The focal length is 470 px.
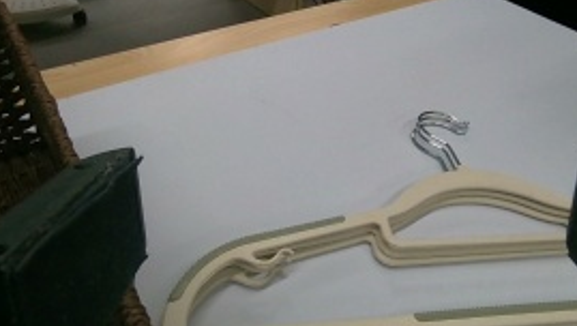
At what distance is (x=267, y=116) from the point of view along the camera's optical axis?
42.0cm

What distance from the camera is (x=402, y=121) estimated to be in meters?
0.425

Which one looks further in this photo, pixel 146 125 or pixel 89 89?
pixel 89 89

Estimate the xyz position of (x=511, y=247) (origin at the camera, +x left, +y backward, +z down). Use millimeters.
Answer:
(-154, -317, 58)

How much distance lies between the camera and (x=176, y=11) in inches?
77.32

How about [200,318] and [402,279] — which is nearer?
[200,318]

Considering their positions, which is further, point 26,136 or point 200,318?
point 26,136

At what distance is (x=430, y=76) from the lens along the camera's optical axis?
0.486 metres

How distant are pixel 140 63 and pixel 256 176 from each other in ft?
0.780

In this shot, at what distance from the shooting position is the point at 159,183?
13.90 inches

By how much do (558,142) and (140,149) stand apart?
1.200 feet

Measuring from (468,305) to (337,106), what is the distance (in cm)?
21.8

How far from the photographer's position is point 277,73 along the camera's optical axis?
1.565ft

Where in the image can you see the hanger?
[406, 254]

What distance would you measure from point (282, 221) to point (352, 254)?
0.178 ft

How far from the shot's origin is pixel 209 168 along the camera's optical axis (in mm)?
367

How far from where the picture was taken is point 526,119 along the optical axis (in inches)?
17.13

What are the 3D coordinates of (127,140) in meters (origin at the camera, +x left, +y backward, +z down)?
(0.132, -0.388, -0.019)
